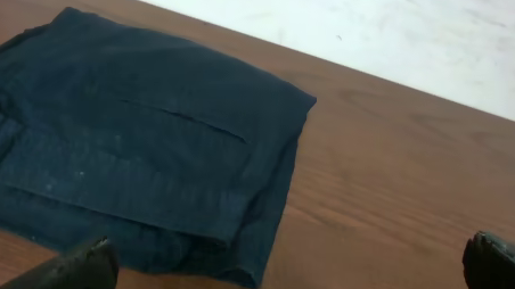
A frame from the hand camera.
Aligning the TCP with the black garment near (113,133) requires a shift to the left.
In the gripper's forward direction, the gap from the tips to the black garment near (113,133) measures 16.8 cm.
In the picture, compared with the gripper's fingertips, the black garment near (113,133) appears higher.
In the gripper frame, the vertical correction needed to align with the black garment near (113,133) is 5.4 cm down.
